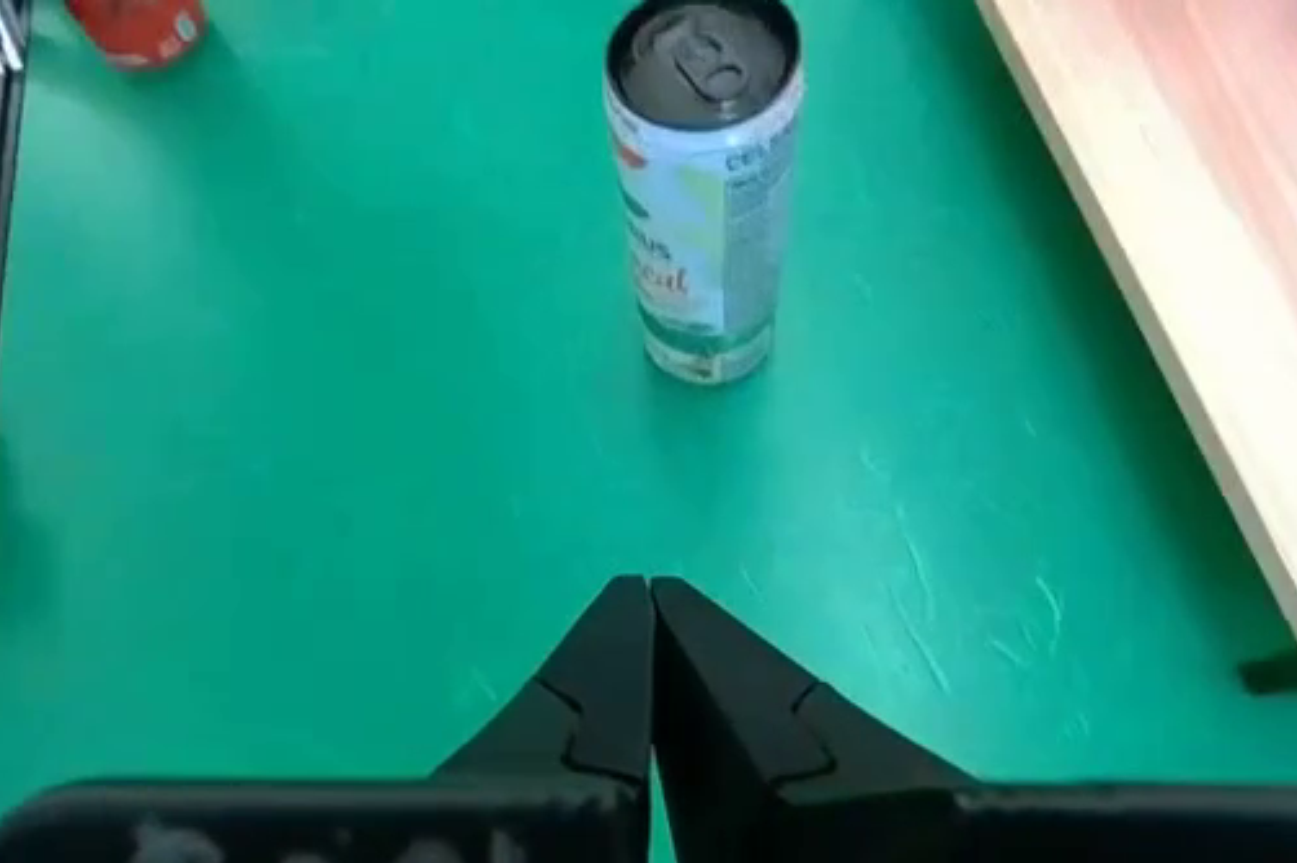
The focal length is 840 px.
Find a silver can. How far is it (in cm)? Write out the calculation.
Pixel: (701, 52)
Endpoints: (621, 192), (789, 192)
Size in the image = 789 - 621 = 168 px
True size ~ 5.2 cm
Depth = focal length * true size / size in the image = 840 * 5.2 / 168 = 26.0 cm
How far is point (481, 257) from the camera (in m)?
0.41
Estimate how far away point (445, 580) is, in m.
0.36
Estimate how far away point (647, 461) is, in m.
0.36
